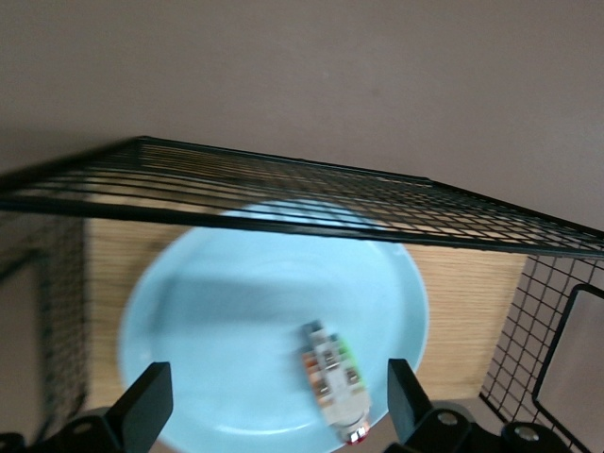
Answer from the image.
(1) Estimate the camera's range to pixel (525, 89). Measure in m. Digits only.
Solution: 0.402
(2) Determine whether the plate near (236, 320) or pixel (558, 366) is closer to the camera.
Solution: plate near (236, 320)
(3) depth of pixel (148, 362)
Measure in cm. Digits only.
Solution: 21.8
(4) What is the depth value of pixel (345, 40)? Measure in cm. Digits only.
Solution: 34.6
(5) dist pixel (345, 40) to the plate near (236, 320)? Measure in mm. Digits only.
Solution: 277
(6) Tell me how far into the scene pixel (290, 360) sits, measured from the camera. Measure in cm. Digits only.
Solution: 24.7
